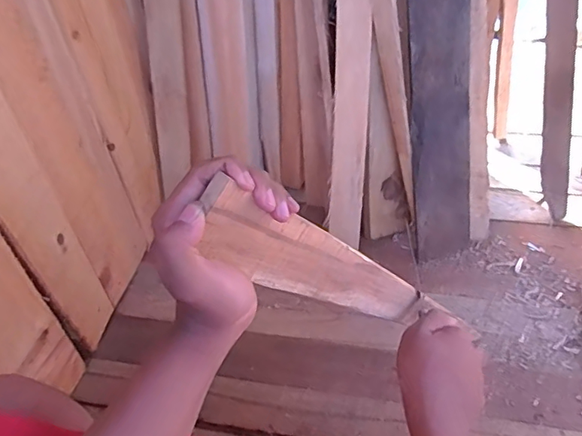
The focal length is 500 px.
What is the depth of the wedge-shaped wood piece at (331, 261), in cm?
45.2
